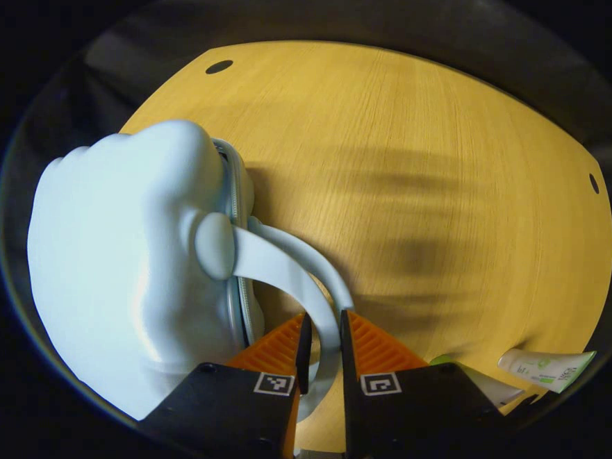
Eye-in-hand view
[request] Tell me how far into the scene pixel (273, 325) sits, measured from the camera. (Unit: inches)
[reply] 6.8 in
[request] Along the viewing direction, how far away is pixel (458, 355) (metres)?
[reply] 0.148 m
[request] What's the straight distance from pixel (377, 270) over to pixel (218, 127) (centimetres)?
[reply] 25.3 cm
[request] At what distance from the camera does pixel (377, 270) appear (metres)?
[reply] 0.176 m
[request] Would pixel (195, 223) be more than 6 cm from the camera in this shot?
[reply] yes
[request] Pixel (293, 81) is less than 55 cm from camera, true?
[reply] yes
